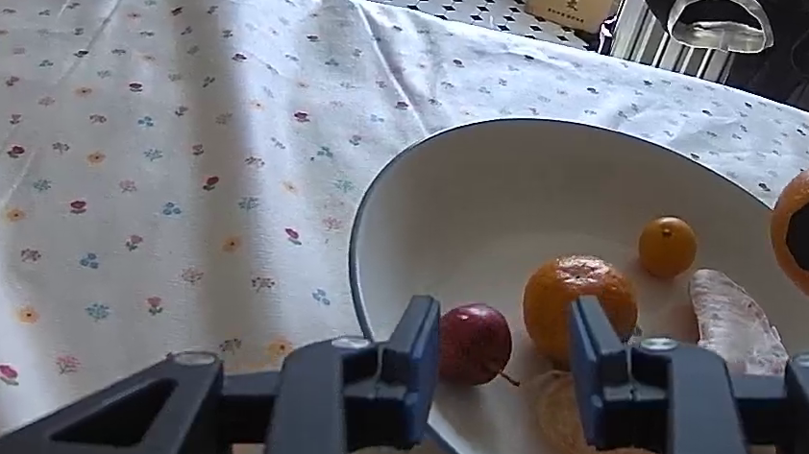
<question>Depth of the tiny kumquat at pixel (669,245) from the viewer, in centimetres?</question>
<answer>29.1 cm</answer>
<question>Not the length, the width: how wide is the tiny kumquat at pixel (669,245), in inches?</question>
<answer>1.0 in</answer>
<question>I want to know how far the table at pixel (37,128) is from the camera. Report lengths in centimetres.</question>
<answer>25.7 cm</answer>
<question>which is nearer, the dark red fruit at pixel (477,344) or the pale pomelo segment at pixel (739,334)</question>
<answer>the dark red fruit</answer>
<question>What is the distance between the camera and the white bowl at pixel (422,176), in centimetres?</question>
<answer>26.2 cm</answer>
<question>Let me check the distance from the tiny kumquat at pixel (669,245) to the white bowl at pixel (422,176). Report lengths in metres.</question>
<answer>0.107 m</answer>
